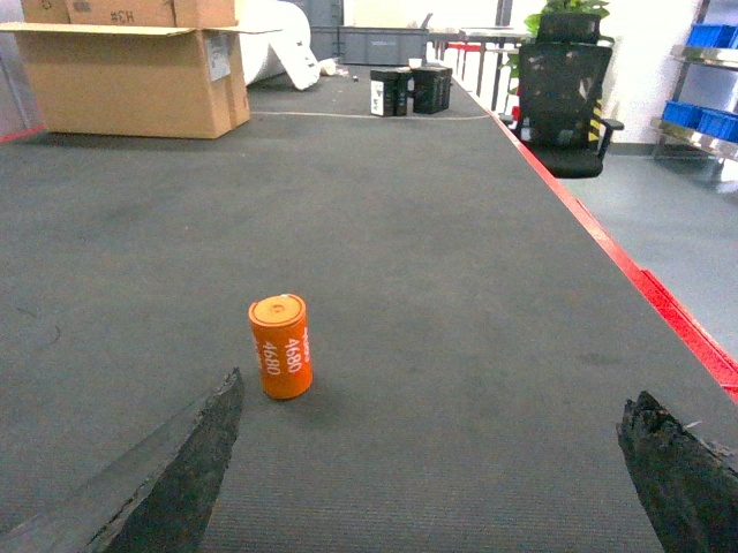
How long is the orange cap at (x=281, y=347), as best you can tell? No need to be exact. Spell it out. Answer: Four inches
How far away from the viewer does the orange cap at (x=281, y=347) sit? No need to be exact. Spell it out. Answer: Fourteen inches
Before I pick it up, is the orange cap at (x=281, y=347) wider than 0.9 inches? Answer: Yep
